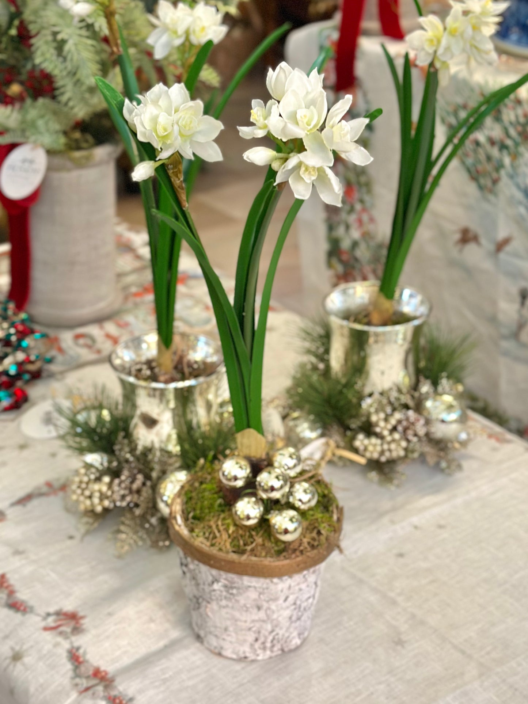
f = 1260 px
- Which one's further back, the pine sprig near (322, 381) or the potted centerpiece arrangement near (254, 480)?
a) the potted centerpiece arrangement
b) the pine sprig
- b) the pine sprig
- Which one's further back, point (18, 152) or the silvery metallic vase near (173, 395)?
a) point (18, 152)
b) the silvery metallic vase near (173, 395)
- a) point (18, 152)
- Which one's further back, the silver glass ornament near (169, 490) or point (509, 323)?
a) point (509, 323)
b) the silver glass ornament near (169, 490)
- a) point (509, 323)
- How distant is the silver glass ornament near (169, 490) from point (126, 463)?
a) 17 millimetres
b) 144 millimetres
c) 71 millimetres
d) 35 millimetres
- c) 71 millimetres
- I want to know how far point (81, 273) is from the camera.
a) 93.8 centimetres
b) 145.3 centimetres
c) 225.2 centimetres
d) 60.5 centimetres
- b) 145.3 centimetres
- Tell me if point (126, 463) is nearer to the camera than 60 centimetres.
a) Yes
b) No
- b) No
